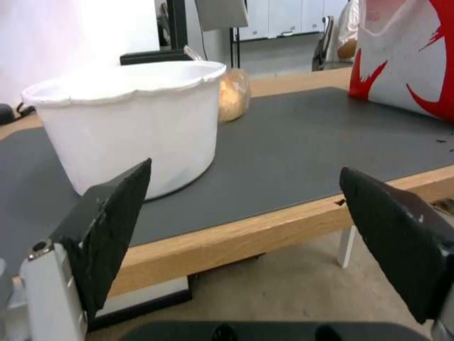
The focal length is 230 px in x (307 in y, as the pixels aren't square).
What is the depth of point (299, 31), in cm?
295.6
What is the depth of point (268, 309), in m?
1.01
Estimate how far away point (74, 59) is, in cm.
69.3
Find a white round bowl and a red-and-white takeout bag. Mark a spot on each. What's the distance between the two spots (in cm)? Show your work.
White round bowl: at (127, 122), depth ≈ 21.4 cm
Red-and-white takeout bag: at (406, 57), depth ≈ 37.3 cm
Gap in the image plane ≈ 40.2 cm
Depth gap = 37.3 - 21.4 = 15.9 cm
Total distance = sqrt(gap in the image plane^2 + depth gap^2) = sqrt(40.2^2 + 15.9^2) = 43.2 cm
